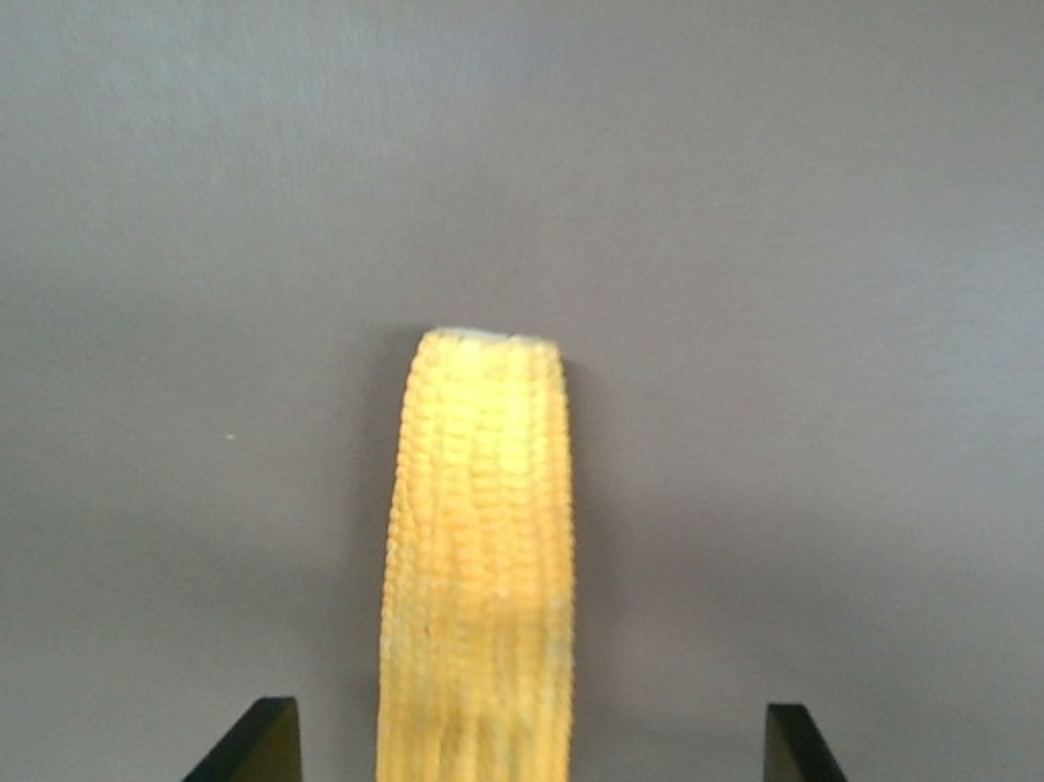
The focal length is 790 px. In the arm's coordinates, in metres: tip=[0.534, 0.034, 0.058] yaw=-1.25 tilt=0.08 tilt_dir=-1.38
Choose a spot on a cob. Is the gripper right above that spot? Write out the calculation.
Cob: pixel (477, 636)
Going straight down, the gripper lands at: (536, 666)
Gap right in the image ~ -0.014 m
Gap up in the image ~ 0.009 m
Image right, in the arm's axes = (cos(yaw), sin(yaw)) = (cos(-1.25), sin(-1.25)) = (0.315, -0.949)
Image up, in the arm's axes = (-sin(yaw), cos(yaw)) = (0.949, 0.315)
Move = gap right * image right + gap up * image up = -0.014 * (0.315, -0.949) + 0.009 * (0.949, 0.315) = (0.004, 0.016) m
Target = tip + move = (0.534, 0.034) + (0.004, 0.016) = (0.538, 0.050) m
Length of the move = sqrt(0.004**2 + 0.016**2) = 0.016 m
Lined up (within 0.02 m)? 0.016 < 0.02, so yes
